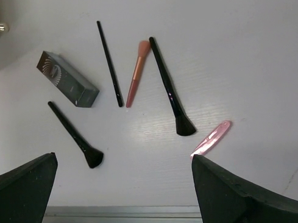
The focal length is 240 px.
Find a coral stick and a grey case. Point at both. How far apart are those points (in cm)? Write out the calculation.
Coral stick: at (137, 70), depth ≈ 40.9 cm
Grey case: at (67, 86), depth ≈ 45.2 cm
Offset in the image plane ≈ 13.3 cm
Depth offset = 45.2 - 40.9 = 4.3 cm
Straight-line distance = sqrt(offset in the image plane^2 + depth offset^2) = sqrt(13.3^2 + 4.3^2) = 14.0 cm
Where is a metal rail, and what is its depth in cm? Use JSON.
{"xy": [126, 219], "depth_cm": 44.6}
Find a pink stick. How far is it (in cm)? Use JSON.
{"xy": [210, 138], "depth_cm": 35.2}
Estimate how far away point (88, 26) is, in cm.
47.5
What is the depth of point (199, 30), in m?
0.360
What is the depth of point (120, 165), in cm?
44.1
